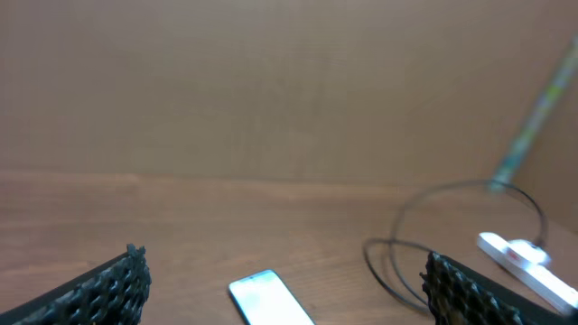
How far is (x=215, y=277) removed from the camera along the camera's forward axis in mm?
414

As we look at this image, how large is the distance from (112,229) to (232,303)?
23.0 centimetres

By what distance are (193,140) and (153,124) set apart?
0.083 meters

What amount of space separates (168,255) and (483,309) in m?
0.440

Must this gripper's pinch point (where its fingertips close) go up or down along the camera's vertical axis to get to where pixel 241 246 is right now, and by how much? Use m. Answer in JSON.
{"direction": "down", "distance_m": 0.103}

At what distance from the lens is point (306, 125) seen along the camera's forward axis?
2.254 ft

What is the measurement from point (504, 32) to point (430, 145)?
1.092 ft

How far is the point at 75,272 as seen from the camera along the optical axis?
0.374m

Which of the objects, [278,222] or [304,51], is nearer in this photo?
[278,222]

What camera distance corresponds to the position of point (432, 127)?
2.633 feet

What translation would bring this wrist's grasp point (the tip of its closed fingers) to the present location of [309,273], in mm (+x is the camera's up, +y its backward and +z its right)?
(-139, -367, 32)

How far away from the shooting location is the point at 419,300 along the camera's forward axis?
1.499 ft

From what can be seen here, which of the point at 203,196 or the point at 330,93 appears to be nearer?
the point at 203,196

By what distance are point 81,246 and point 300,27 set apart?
21.12 inches

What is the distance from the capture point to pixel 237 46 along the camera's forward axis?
0.573 meters

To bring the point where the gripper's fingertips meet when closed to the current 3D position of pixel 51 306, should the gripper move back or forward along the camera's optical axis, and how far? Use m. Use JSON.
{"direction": "back", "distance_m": 0.036}

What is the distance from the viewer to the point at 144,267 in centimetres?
9.5

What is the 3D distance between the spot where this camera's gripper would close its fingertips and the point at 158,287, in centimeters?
35.6

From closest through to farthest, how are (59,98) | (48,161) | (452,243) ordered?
(59,98) → (48,161) → (452,243)

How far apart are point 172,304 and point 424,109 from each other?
71.7 centimetres

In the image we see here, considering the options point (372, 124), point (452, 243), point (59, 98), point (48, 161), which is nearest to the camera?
point (59, 98)

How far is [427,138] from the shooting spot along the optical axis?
815mm

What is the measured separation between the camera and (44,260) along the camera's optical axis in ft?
1.250

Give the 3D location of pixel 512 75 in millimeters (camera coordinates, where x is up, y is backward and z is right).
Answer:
(245, -807, 619)

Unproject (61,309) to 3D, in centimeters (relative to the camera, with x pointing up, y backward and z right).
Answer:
(-3.1, -6.1, -4.8)

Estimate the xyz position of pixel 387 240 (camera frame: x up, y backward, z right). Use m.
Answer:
(-0.155, -0.587, 0.197)

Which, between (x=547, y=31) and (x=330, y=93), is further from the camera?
(x=547, y=31)
